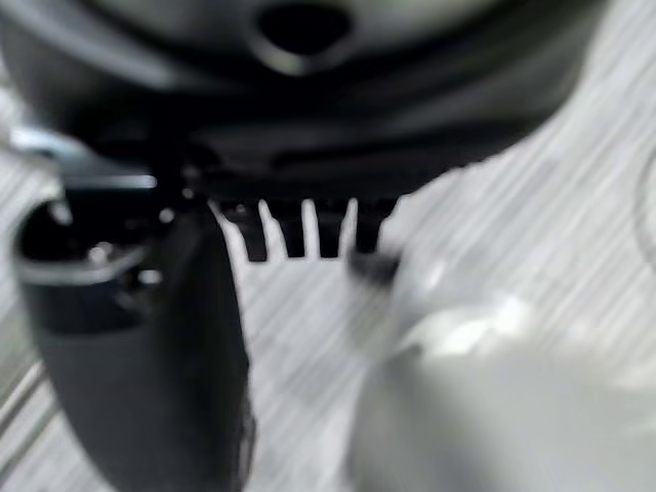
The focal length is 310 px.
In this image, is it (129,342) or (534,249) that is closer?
(129,342)

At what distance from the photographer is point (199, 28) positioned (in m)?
0.042

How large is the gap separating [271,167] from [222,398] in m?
0.071

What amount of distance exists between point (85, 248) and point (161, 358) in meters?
0.033

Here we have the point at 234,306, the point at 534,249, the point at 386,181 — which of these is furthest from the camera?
the point at 534,249

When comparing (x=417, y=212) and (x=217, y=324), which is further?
(x=417, y=212)

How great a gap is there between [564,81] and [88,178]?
9.3cm

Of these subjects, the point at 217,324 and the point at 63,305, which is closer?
the point at 63,305

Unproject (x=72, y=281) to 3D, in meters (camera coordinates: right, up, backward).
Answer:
(-0.049, -0.005, -0.060)

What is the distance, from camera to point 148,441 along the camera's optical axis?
8.1 cm

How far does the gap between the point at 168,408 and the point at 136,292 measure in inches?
1.33

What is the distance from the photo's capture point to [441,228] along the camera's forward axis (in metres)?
0.596

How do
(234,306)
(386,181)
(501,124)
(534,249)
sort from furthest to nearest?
(534,249) > (234,306) > (386,181) > (501,124)

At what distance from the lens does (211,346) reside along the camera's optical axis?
89mm

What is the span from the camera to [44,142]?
0.193ft

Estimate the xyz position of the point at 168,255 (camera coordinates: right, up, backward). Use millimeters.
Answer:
(-34, 0, -67)

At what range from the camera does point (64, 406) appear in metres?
0.074

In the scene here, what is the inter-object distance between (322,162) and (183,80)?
0.104 ft

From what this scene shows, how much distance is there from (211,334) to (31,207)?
0.056 m

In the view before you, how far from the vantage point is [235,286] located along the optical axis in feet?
0.355

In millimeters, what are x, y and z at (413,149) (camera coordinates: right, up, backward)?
(18, 22, -64)

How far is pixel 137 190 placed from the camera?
0.206 ft

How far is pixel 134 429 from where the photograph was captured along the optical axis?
79mm
